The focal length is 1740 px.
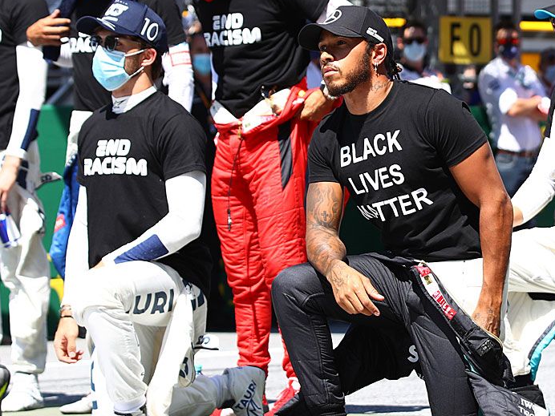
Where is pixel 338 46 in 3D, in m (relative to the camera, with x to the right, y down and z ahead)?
(0.23, -0.60, 6.51)

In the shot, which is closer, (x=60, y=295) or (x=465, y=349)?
(x=465, y=349)

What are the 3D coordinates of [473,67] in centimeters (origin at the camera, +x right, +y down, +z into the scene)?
(184, -132, 1628)

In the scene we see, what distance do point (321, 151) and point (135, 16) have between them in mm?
1176

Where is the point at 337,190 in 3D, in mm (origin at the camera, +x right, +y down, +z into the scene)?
(227, -67, 6586)

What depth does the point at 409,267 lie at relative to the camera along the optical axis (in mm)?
6430

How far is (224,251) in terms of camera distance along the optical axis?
8.00 metres

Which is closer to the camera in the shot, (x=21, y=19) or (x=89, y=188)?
(x=89, y=188)

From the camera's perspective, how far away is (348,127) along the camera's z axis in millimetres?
6576

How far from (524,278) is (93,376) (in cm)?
185

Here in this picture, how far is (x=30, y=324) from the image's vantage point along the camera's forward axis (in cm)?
903

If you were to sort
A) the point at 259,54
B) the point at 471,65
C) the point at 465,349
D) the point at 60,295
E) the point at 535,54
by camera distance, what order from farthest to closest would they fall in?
the point at 535,54 → the point at 471,65 → the point at 60,295 → the point at 259,54 → the point at 465,349

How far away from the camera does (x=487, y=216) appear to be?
6.30 m

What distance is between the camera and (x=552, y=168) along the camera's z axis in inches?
294

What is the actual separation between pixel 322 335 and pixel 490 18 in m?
9.50

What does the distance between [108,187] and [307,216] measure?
1.02 metres

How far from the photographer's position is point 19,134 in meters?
8.78

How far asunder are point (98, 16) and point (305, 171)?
4.61ft

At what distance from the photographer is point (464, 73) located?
1619 cm

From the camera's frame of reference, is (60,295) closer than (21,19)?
No

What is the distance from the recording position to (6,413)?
8765 mm

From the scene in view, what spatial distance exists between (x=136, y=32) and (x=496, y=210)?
1845mm

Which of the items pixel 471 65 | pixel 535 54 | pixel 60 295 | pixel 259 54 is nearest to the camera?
pixel 259 54
